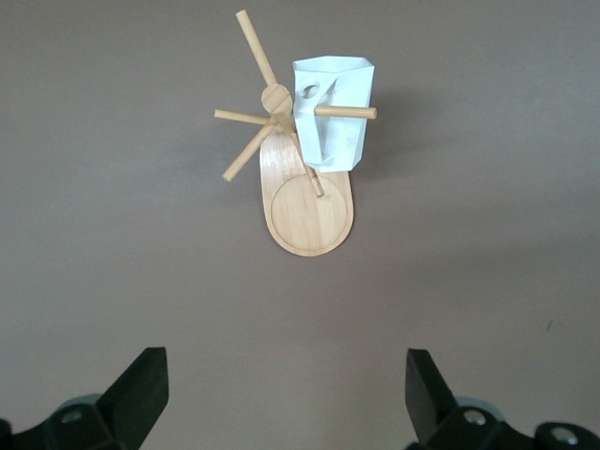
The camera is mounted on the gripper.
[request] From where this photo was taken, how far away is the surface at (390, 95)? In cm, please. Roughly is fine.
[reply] 61 cm
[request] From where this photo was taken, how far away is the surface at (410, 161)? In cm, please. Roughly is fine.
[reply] 62 cm
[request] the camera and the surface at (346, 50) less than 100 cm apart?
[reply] yes
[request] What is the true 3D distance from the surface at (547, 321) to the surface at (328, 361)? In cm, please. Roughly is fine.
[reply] 36 cm
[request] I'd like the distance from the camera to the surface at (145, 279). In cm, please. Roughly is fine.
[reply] 67 cm
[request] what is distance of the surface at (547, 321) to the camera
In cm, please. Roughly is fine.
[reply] 63 cm
